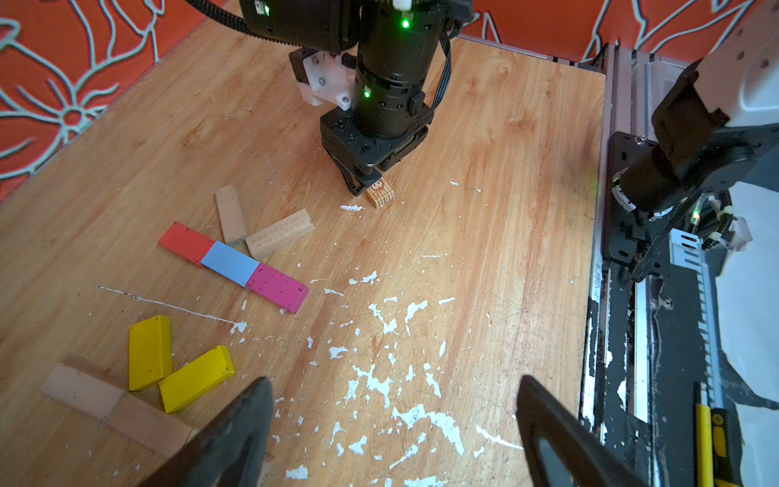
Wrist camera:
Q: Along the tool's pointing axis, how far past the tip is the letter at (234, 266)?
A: Around 7.5in.
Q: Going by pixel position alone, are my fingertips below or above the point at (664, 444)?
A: Above.
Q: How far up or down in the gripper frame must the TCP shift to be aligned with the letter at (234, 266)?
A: 3.0in down.
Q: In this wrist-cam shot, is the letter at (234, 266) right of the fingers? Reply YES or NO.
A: NO.
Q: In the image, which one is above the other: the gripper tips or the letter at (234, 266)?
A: The letter at (234, 266).
